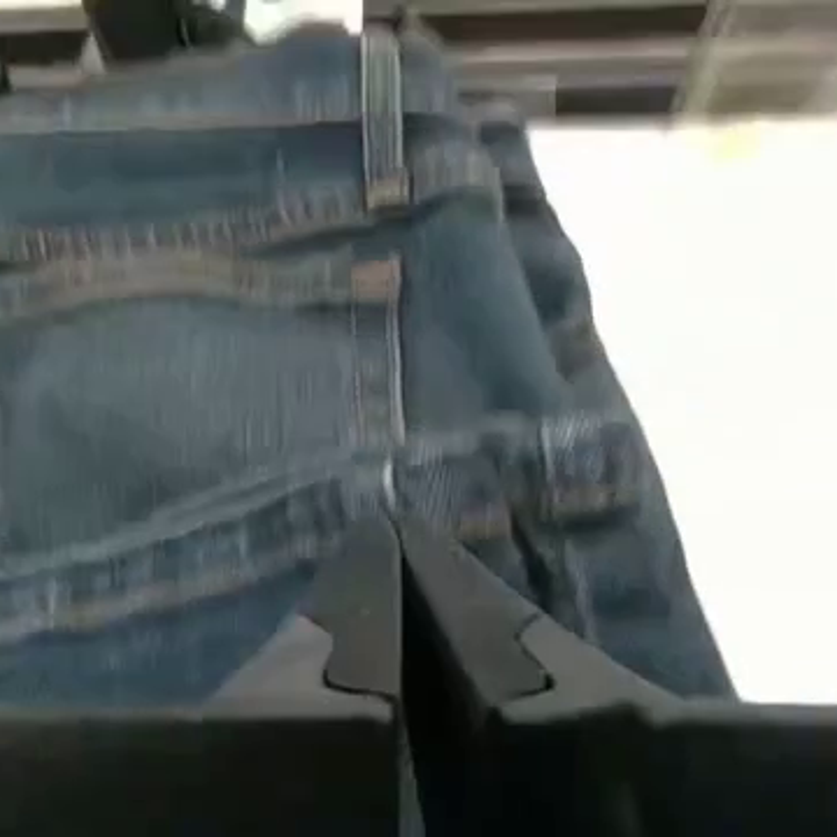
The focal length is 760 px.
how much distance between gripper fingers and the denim 4.4 inches
